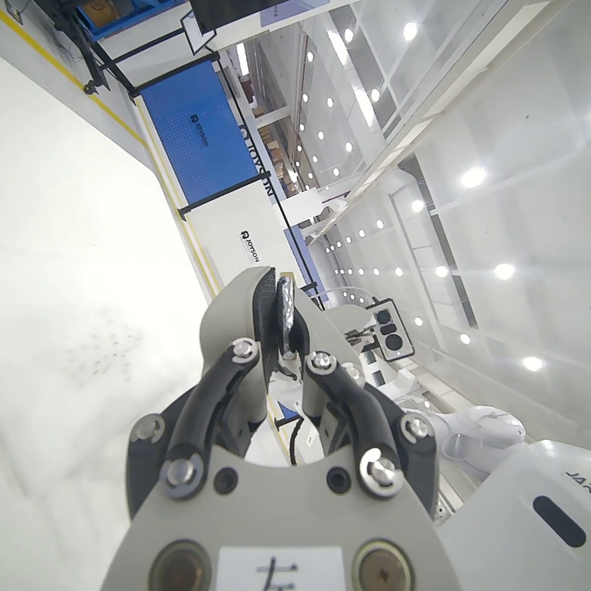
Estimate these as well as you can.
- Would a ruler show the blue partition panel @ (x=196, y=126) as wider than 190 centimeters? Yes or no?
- no
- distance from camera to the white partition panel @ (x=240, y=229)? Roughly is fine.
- 307 centimeters
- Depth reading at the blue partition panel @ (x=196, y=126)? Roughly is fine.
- 294 centimeters
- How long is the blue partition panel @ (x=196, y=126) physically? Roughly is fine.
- 138 centimeters
